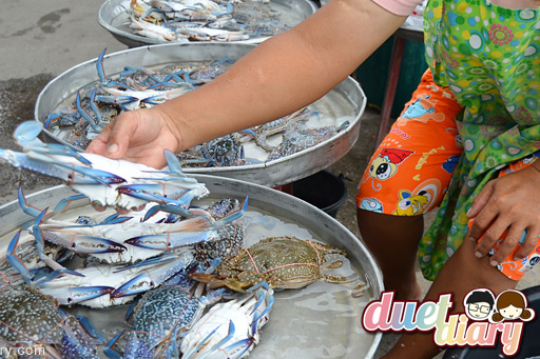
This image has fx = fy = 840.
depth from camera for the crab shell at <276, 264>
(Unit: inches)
approximately 42.1 in
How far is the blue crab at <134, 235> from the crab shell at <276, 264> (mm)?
approximately 185 mm
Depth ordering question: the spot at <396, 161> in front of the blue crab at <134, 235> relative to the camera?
no
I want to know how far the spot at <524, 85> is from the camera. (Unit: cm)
approximately 112.3 cm
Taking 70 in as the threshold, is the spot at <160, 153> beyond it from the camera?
no
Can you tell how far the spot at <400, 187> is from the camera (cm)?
approximately 132.3 cm
